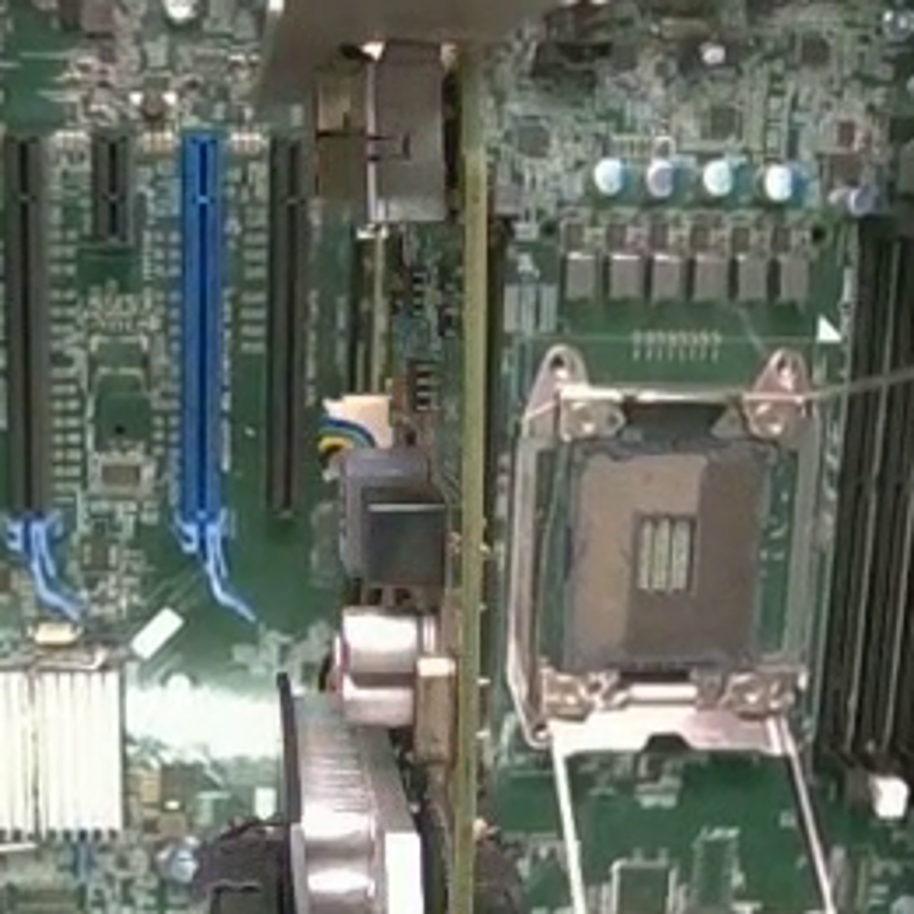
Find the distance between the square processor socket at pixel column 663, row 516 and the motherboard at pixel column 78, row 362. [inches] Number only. 5.8
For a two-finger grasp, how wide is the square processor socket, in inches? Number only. 1.9
